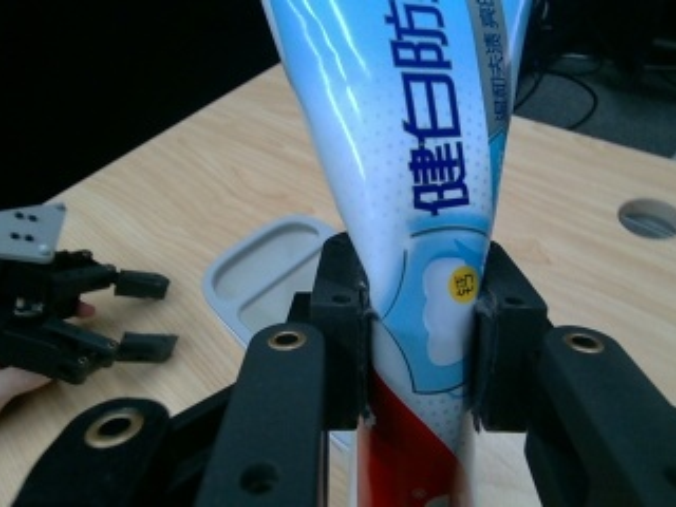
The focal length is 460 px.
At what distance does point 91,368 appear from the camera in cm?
31.7

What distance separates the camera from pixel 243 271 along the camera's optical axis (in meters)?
0.268

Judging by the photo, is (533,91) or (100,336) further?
(533,91)

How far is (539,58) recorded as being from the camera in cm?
166.0

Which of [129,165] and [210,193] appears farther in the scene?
[129,165]

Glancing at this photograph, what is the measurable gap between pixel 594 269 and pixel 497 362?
12.41 inches

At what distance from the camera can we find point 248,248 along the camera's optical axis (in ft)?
0.874

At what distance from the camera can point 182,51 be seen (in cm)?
86.3

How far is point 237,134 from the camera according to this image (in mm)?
573

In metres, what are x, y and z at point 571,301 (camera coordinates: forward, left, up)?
(0.326, -0.172, -0.035)

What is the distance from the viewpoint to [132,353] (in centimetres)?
33.6

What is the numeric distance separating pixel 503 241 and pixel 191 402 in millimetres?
272

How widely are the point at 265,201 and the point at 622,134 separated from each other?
1367 millimetres

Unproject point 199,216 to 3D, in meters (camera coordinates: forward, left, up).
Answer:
(0.476, 0.139, 0.038)

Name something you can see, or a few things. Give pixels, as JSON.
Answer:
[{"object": "tube", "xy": [421, 191]}]

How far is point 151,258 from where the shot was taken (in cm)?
44.8

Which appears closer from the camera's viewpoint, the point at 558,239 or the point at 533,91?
the point at 558,239

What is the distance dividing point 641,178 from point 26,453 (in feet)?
1.753
